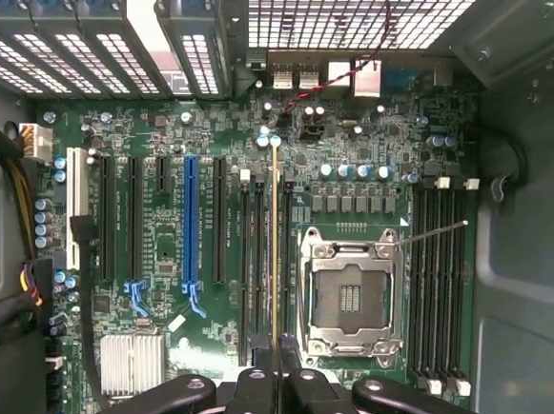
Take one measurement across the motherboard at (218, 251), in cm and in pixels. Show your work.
Real size ≈ 30.9 cm
Edges: (53, 260), (473, 239)
Apparent size = √((473 − 53)² + (260 − 239)²) = 421 px
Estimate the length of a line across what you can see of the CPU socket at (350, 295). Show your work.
Real size ≈ 8.4 cm
Edges: (349, 356), (351, 241)
Apparent size = √((351 − 349)² + (356 − 241)²) = 115 px
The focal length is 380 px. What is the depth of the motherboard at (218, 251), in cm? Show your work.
Depth = focal length × real size / apparent size = 380 × 30.9 / 421 = 27.9 cm
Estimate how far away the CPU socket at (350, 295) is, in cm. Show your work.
Depth = focal length × real size / apparent size = 380 × 8.4 / 115 = 27.8 cm
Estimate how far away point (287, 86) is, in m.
0.257
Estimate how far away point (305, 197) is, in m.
0.274
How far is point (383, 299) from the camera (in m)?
0.274
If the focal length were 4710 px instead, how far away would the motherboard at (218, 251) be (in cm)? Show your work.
Depth = focal length × real size / apparent size = 4710 × 30.9 / 421 = 345.7 cm
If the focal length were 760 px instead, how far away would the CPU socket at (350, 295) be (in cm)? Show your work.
Depth = focal length × real size / apparent size = 760 × 8.4 / 115 = 55.5 cm
